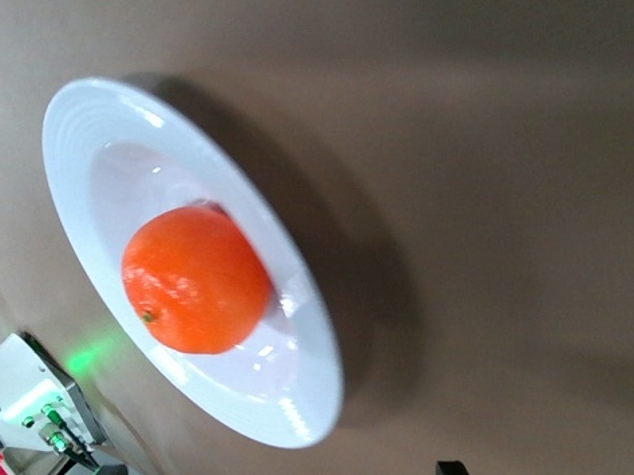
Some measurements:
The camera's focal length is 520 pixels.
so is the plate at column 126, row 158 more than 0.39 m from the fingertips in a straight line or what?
no
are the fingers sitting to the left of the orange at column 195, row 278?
no
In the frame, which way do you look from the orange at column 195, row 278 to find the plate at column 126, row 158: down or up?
up
